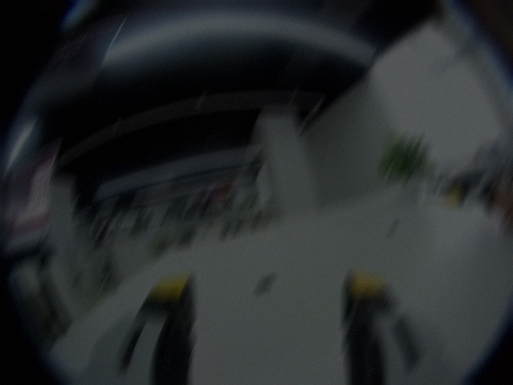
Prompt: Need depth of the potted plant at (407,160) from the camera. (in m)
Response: 0.63

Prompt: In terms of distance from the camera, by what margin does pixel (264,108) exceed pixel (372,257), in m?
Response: 2.53

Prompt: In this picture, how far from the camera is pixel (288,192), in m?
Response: 2.86

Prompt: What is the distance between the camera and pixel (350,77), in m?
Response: 1.97

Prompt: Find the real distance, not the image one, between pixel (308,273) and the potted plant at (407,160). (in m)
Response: 0.82

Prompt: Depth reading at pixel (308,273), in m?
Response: 0.30

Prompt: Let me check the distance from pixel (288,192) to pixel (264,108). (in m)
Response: 1.60

